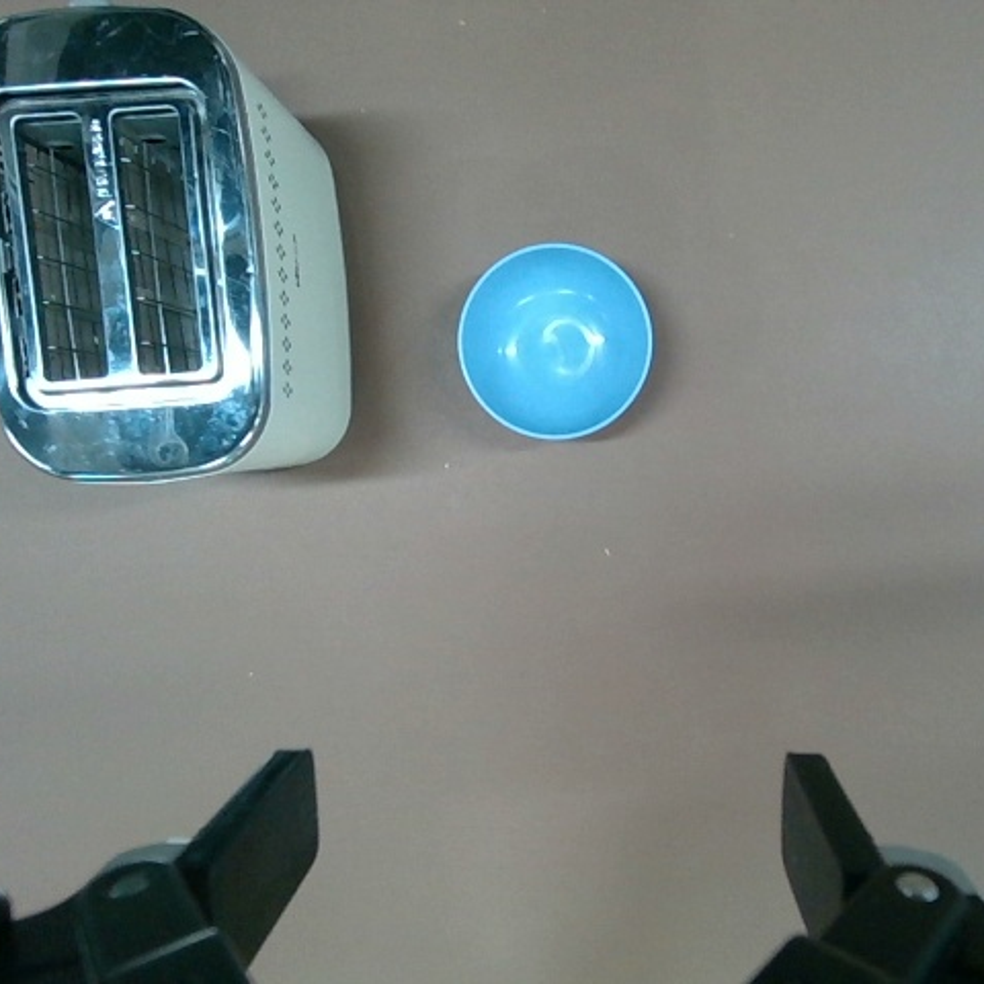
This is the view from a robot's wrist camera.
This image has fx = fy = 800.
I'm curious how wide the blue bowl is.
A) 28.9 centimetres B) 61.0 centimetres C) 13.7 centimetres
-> C
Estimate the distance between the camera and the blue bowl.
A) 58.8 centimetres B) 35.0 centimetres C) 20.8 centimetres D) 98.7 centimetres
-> A
